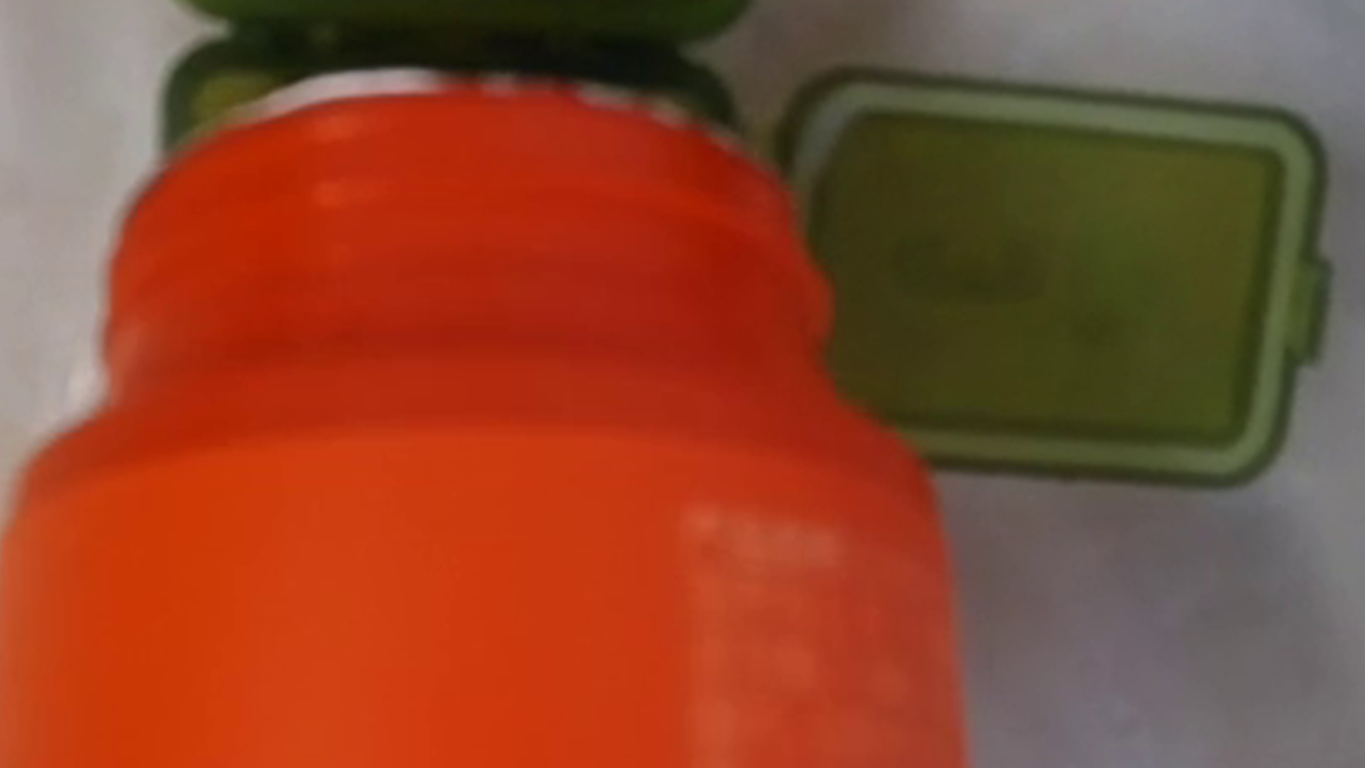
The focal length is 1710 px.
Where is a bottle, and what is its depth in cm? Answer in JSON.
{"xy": [477, 655], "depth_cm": 6.6}
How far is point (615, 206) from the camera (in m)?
0.08
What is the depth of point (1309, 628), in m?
0.15
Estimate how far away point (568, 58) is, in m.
0.12
